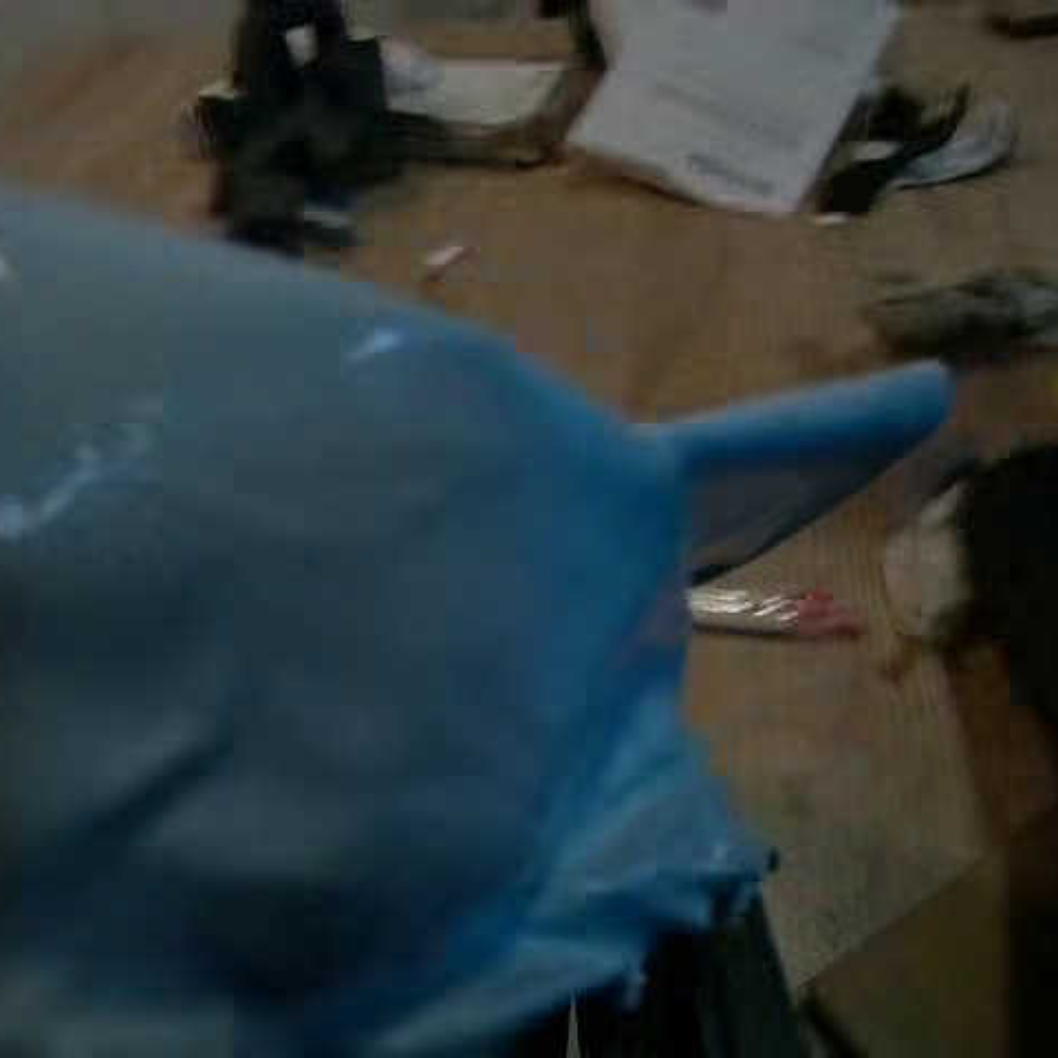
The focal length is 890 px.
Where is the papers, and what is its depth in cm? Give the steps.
Pixel: (743, 100)
Opposite edges: (608, 65), (852, 113)
Size in pixels = √((852 - 608)² + (113 - 65)²) = 249 px
Actual size ≈ 10.7 cm
Distance = focal length · actual size / size in pixels = 890 · 10.7 / 249 = 38.2 cm
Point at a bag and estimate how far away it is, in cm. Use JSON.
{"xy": [184, 662], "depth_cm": 5.8}
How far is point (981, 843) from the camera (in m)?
0.179
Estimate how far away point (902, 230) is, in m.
0.333
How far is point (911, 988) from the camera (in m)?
0.159
